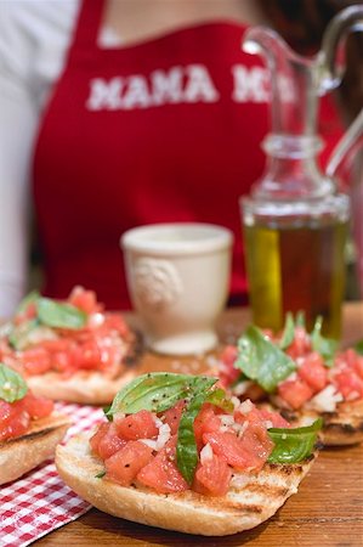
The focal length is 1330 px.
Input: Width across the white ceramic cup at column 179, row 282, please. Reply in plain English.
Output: The white ceramic cup at column 179, row 282 measures 7.1 centimetres across.
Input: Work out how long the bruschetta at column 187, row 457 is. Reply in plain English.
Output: From one end to the other, the bruschetta at column 187, row 457 is roughly 10.1 centimetres.
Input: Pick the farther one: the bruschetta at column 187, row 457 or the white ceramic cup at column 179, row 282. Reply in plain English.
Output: Comparing the white ceramic cup at column 179, row 282 and the bruschetta at column 187, row 457, the more distant object is the white ceramic cup.
